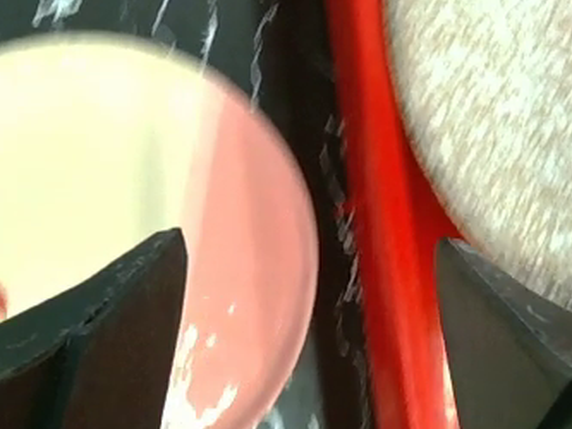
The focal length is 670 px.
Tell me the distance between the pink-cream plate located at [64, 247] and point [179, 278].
0.188 m.

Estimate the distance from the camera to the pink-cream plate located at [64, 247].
0.317 m.

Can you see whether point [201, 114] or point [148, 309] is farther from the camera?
Point [201, 114].

